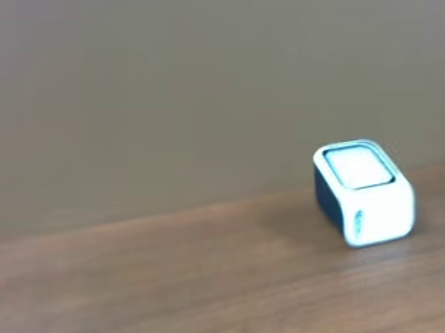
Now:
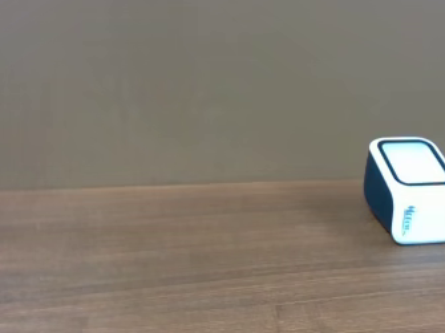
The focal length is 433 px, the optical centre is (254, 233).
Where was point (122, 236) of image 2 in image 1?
[85, 280]
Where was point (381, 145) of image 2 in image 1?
[325, 154]
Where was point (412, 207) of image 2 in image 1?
[361, 211]
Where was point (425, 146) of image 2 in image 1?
[366, 149]
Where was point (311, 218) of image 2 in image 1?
[269, 233]
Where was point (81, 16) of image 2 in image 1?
[14, 70]
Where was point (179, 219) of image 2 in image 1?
[141, 254]
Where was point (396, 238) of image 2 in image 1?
[350, 242]
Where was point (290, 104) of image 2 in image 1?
[233, 125]
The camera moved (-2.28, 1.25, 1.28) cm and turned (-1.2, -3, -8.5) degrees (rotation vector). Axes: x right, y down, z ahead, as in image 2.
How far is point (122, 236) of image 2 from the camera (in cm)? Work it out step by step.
Match in image 1: (85, 280)
Lens distortion: small
With the camera's turn undone = (85, 280) rotated by (1.2, 3, 8.5) degrees = (106, 247)
Shift in x = 106 - 122 = -16 px
Pixels from centre = 106 - 254 = -148 px
Depth = (focal length * move right - pixels from centre * move ahead) / shift = (433 * (-2.28) - (-148) * 1.28) / (-16) = (-987.24 - (-189.44)) / (-16) = -797.8 / (-16) = 49.9 cm
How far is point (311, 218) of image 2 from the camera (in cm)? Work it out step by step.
Match in image 1: (269, 233)
Lens distortion: small
With the camera's turn undone = (269, 233) rotated by (1.2, 3, 8.5) degrees = (292, 228)
Shift in x = 292 - 311 = -19 px
Pixels from centre = 292 - 254 = 38 px
Depth = (focal length * move right - pixels from centre * move ahead) / shift = (433 * (-2.28) - 38 * 1.28) / (-19) = (-987.24 - 48.64) / (-19) = -1035.88 / (-19) = 54.5 cm
